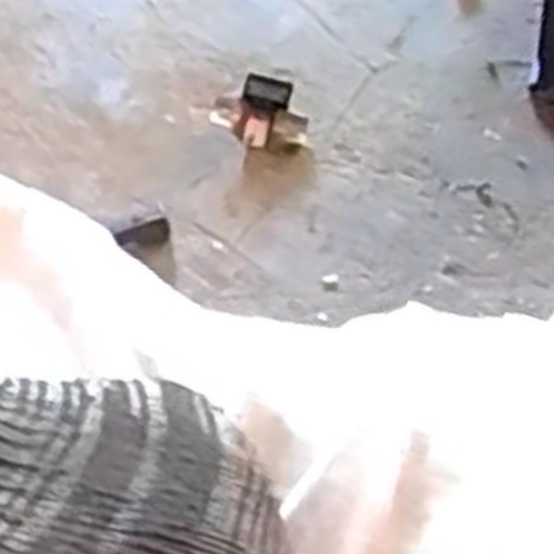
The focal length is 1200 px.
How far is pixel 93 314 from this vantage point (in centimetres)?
34.5

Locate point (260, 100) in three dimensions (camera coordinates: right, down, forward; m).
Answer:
(-0.013, -0.133, 0.902)

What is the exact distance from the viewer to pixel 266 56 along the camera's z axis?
0.96m

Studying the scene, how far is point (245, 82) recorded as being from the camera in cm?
92.4

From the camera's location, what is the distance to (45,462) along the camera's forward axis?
0.23 m

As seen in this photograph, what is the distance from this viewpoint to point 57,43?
0.99m

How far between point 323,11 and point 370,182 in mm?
187

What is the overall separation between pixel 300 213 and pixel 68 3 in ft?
1.03

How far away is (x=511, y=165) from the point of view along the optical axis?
0.87m

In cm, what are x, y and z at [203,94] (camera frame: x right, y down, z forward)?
(-5.7, -14.3, 93.7)

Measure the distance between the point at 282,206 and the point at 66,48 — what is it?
0.826ft

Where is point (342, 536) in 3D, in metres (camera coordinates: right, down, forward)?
(0.016, 0.063, 0.302)

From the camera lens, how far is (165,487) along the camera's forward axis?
0.737 feet

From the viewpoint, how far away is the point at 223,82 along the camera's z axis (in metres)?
0.94

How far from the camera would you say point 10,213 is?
1.209ft

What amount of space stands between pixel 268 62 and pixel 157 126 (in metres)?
0.10
